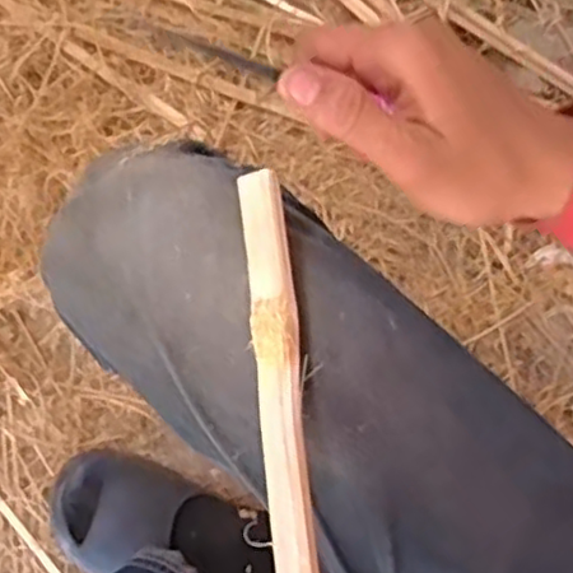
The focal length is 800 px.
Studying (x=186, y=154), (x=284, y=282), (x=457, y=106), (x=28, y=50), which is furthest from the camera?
(x=28, y=50)

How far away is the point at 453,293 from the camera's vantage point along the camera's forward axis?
2.791 feet

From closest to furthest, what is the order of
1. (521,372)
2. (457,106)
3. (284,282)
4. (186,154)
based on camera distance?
(457,106), (284,282), (186,154), (521,372)

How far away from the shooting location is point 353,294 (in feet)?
1.329

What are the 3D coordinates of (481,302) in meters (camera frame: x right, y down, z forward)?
(0.204, 0.017, 0.841)

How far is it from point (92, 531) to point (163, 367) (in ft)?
1.462

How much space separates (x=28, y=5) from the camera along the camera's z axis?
91.5cm

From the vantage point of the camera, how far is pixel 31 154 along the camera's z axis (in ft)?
2.851

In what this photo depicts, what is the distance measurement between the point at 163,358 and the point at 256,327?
0.161ft

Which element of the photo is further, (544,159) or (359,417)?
(359,417)

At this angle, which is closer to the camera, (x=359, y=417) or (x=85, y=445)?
(x=359, y=417)

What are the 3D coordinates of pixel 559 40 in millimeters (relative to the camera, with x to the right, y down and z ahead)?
(294, -264, 881)

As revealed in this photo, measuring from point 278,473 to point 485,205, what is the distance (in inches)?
5.92

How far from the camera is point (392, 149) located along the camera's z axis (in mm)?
337

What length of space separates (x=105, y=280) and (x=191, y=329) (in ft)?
0.155

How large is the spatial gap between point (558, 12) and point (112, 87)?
505mm

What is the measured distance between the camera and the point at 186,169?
39.9 centimetres

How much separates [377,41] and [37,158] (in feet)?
2.024

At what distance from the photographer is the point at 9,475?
81.4 centimetres

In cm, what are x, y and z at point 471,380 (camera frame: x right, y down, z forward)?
(9.9, 5.0, 42.6)

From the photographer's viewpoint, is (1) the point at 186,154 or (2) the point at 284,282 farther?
(1) the point at 186,154

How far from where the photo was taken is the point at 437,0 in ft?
2.878

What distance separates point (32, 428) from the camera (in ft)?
2.701
